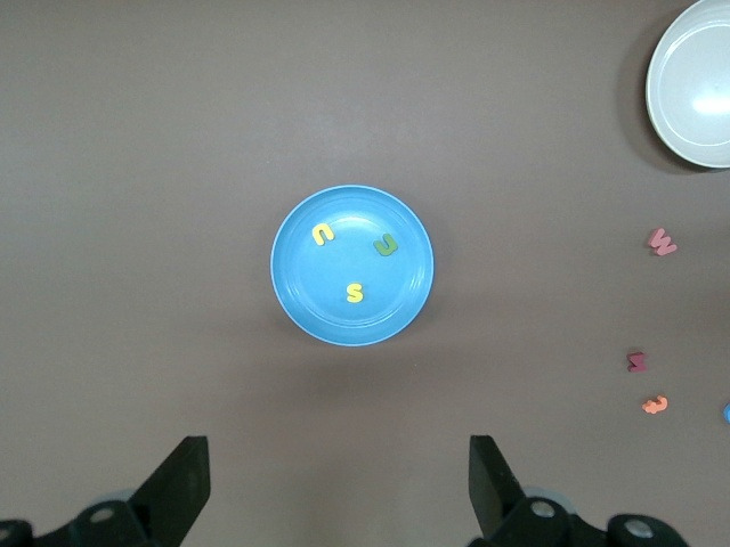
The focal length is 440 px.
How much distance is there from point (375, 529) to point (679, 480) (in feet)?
1.41

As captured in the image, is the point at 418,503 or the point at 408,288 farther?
the point at 418,503

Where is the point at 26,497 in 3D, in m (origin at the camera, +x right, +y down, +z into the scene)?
(-0.465, 0.298, 0.598)

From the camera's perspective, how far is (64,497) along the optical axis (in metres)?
0.60

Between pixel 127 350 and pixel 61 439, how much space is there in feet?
0.52

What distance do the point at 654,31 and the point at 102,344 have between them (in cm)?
78.7

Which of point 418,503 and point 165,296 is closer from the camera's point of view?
point 165,296

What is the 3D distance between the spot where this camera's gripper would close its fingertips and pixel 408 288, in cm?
39.6

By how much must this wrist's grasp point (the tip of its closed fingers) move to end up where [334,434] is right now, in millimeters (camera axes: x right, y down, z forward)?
(-35, 148, 429)

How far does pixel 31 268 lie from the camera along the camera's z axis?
1.810 ft

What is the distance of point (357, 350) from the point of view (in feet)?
1.89

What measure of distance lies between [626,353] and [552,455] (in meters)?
0.17

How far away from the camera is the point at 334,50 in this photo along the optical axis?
520mm

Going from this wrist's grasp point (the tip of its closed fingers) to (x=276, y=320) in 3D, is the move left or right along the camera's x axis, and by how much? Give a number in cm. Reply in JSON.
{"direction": "left", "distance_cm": 10.8}

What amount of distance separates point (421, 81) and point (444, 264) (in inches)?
8.82

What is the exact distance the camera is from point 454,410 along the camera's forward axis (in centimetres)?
59.2

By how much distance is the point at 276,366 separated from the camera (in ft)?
1.90

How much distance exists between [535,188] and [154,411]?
573mm

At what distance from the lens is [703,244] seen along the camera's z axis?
565mm

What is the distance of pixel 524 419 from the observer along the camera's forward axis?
59.6 centimetres

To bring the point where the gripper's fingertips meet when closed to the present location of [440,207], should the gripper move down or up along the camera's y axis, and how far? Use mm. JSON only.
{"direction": "up", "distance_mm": 150}

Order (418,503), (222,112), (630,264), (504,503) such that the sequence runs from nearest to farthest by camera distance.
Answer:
(504,503)
(222,112)
(630,264)
(418,503)

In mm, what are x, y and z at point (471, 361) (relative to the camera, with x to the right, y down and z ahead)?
(136, 110, 582)

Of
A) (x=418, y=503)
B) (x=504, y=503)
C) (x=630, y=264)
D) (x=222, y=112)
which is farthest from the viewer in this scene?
(x=418, y=503)

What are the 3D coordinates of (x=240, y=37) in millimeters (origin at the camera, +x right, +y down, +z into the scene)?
(-151, -284, 515)

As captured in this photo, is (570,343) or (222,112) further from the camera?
(570,343)

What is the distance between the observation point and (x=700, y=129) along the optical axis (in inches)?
21.04
